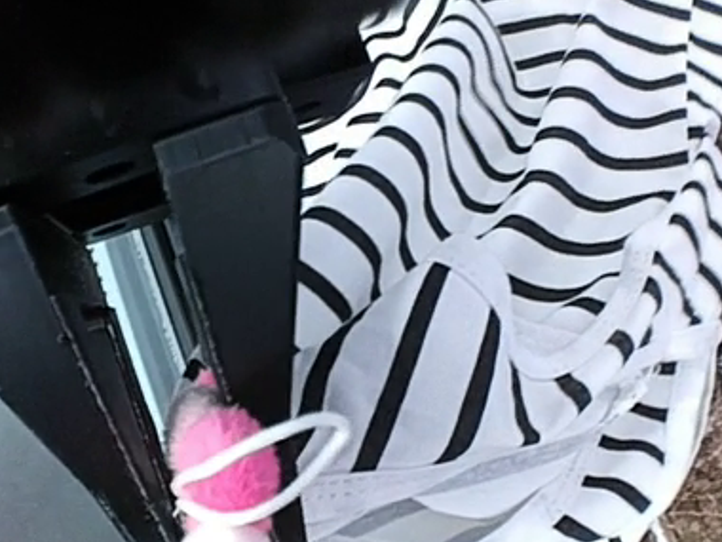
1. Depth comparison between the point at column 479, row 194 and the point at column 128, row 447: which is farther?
The point at column 479, row 194 is the farther one.
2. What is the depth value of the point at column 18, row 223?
75 millimetres or so.
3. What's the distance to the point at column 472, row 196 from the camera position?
That's 264 millimetres.
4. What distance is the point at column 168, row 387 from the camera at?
Estimated at 358 millimetres.
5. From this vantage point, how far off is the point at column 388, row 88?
Depth: 300 millimetres.
